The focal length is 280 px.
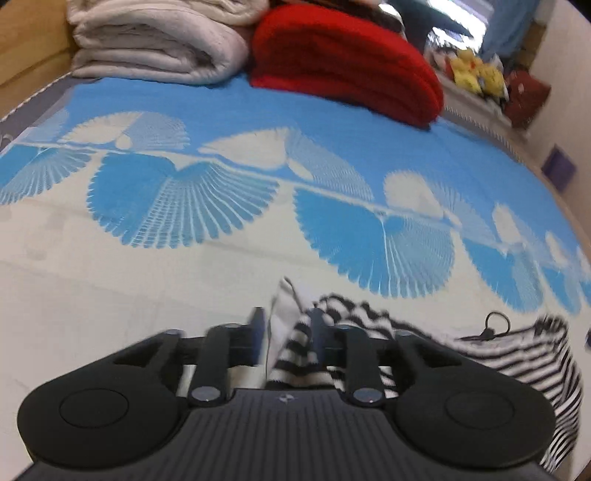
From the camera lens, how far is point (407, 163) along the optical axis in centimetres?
53.8

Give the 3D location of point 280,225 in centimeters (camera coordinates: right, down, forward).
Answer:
(-1.1, -2.7, 33.4)

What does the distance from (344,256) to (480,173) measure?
2.080ft

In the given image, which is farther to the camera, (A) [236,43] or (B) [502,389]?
(A) [236,43]

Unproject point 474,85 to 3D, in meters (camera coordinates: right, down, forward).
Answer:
(0.940, -0.820, 0.978)

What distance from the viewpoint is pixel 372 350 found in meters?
0.083

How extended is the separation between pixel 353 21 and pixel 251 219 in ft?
2.023

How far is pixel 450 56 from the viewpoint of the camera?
1107 millimetres

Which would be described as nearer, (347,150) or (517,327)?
(517,327)

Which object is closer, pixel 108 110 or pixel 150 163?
pixel 150 163

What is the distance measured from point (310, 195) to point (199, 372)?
0.338m

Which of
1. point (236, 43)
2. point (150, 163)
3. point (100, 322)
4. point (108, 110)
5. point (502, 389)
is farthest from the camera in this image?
point (236, 43)

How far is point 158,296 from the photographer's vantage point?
23.8cm

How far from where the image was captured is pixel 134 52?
1.670 ft

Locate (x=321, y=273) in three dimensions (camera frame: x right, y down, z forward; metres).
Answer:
(0.036, 0.029, 0.302)

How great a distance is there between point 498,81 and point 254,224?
5.215 feet

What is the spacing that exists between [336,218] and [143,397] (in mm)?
337

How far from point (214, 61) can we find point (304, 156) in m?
0.368

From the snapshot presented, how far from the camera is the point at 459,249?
1.300ft

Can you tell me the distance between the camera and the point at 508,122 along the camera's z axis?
3.496ft

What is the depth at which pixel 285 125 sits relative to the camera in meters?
0.505

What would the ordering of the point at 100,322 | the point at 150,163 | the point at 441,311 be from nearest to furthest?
the point at 100,322
the point at 441,311
the point at 150,163

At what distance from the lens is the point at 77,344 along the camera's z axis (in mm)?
184
